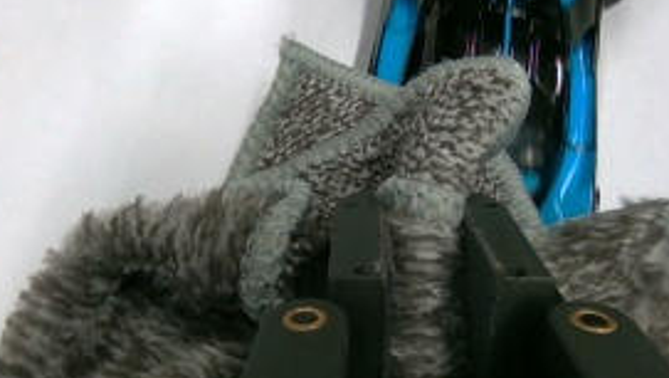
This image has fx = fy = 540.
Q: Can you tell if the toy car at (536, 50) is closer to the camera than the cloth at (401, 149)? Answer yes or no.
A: No.
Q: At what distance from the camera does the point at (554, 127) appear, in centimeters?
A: ~12.7 cm.
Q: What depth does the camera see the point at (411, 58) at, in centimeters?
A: ~13.9 cm.
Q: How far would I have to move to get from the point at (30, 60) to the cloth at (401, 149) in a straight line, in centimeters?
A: ~12.9 cm.
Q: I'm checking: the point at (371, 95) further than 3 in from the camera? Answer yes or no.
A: Yes.
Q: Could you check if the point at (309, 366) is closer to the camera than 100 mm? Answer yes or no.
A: Yes.
